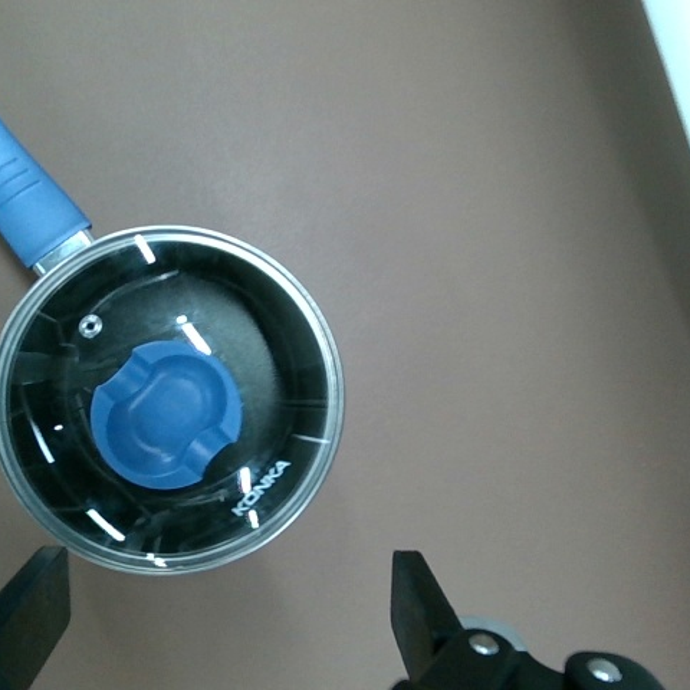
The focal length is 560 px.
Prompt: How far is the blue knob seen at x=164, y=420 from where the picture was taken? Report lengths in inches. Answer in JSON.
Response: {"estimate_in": 9.1}

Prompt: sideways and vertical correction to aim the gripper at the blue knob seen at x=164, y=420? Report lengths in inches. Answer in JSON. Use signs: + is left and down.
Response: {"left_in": 1.3, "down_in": -1.1}

